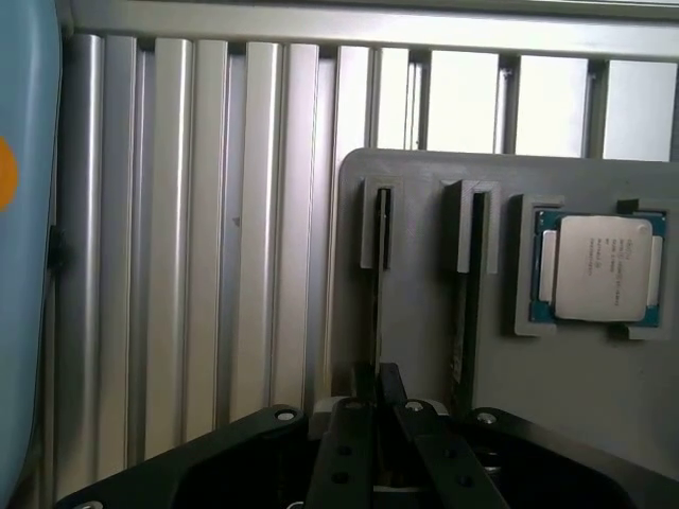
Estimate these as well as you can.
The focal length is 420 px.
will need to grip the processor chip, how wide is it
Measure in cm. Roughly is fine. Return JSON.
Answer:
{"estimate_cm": 4}
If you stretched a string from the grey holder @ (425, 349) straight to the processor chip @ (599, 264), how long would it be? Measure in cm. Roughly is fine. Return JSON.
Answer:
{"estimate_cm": 8}
